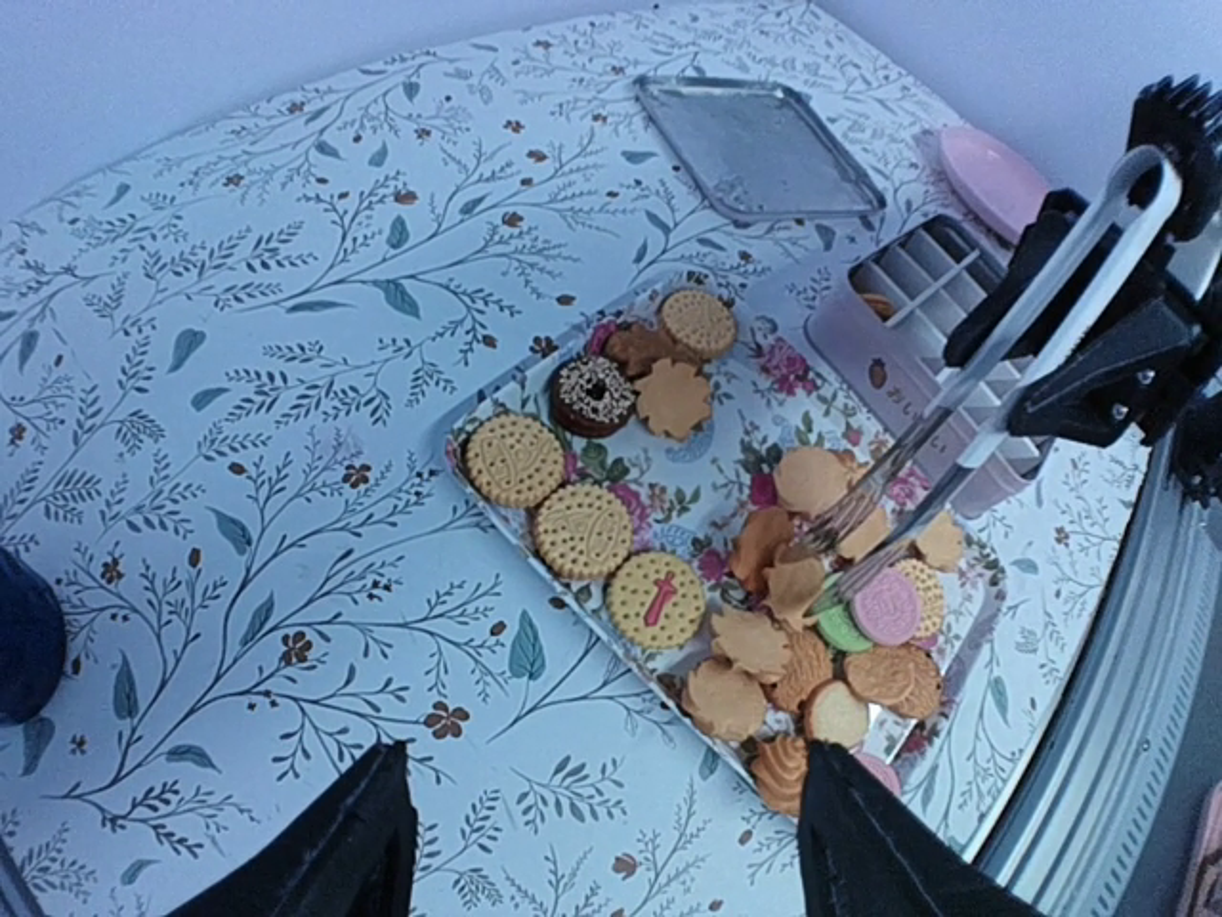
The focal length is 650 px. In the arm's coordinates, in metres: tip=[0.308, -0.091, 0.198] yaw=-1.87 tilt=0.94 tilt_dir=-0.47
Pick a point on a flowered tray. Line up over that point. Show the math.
Flowered tray: at (690, 495)
Going straight down, the gripper lands at: (505, 766)
Offset right in the image ≈ 0.090 m
Offset up in the image ≈ 0.139 m
Image right, in the arm's axes = (cos(yaw), sin(yaw)) = (cos(-1.87), sin(-1.87)) = (-0.295, -0.956)
Image up, in the arm's axes = (-sin(yaw), cos(yaw)) = (0.956, -0.295)
Move = offset right × image right + offset up × image up = 0.090 × (-0.295, -0.956) + 0.139 × (0.956, -0.295) = (0.106, -0.127) m
Goal = tip + move = (0.308, -0.091) + (0.106, -0.127) = (0.414, -0.218) m
Distance to move = √(0.106² + (-0.127)²) = 0.165 m
Lined up before the move (within 0.02 m)? 0.165 ≥ 0.02, so no
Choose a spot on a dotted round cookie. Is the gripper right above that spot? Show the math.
Dotted round cookie: at (583, 526)
Going straight down, the gripper lands at: (505, 766)
Offset right in the image ≈ 0.031 m
Offset up in the image ≈ 0.113 m
Image right, in the arm's axes = (cos(yaw), sin(yaw)) = (cos(-1.87), sin(-1.87)) = (-0.295, -0.956)
Image up, in the arm's axes = (-sin(yaw), cos(yaw)) = (0.956, -0.295)
Move = offset right × image right + offset up × image up = 0.031 × (-0.295, -0.956) + 0.113 × (0.956, -0.295) = (0.099, -0.063) m
Goal = tip + move = (0.308, -0.091) + (0.099, -0.063) = (0.407, -0.154) m
Distance to move = √(0.099² + (-0.063)²) = 0.117 m
Lined up (within 0.02 m)? 0.117 ≥ 0.02, so no
